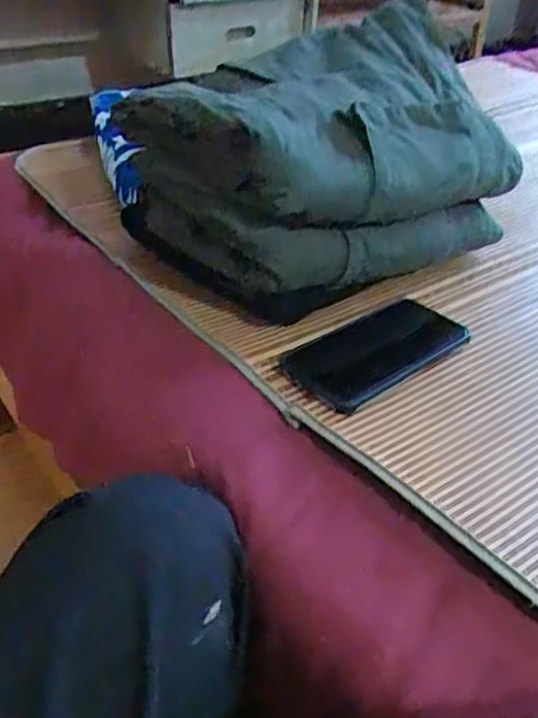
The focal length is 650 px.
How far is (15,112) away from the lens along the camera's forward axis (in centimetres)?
185.2

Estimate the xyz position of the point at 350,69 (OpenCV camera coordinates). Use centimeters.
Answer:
(7.0, -24.9, 56.2)

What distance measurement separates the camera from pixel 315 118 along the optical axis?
49.1 centimetres

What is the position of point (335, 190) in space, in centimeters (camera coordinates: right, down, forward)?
(4.9, -12.5, 48.1)

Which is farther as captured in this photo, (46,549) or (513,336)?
(513,336)

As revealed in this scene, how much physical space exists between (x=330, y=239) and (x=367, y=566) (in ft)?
0.84

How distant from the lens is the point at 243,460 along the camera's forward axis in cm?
43.2

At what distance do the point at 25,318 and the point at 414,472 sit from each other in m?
0.49

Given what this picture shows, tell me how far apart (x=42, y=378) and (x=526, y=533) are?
0.54 meters

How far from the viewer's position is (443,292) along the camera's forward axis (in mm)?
616

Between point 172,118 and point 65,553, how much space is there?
369mm

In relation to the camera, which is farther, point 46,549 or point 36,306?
point 36,306

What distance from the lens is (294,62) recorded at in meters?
0.59

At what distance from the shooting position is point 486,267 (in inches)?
25.55

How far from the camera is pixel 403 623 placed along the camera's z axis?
1.177ft

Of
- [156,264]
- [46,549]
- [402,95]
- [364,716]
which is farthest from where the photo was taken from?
[156,264]

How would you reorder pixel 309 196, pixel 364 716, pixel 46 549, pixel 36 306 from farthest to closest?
pixel 36 306 → pixel 309 196 → pixel 46 549 → pixel 364 716

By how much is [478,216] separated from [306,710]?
46.7 cm

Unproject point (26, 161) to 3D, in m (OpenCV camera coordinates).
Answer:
(-0.285, -0.232, 0.764)

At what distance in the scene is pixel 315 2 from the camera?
141.2cm

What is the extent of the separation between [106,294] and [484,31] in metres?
1.74

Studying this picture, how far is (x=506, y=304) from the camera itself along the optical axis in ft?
2.01

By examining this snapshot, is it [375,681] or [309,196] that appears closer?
[375,681]
